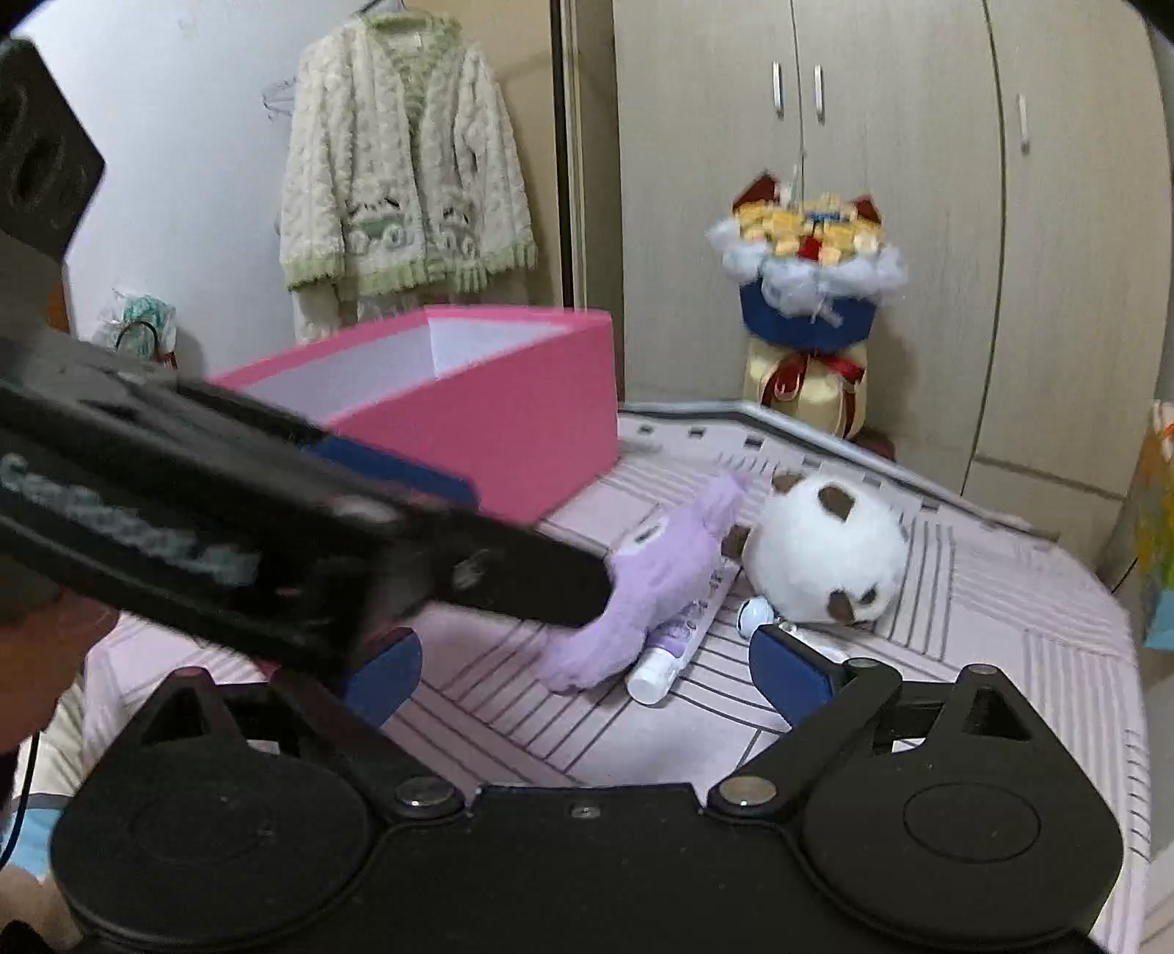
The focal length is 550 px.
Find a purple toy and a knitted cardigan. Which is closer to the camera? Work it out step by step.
Purple toy: pixel (661, 580), depth ≈ 21.9 cm
Knitted cardigan: pixel (404, 191), depth ≈ 90.8 cm
Depths: 21.9 < 90.8
Answer: purple toy
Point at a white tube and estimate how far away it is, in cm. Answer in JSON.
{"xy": [683, 646], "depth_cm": 23.1}
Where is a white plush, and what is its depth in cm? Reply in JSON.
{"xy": [822, 551], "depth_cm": 21.6}
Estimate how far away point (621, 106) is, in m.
0.84
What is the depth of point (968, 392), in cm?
75.1
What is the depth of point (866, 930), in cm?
3.4
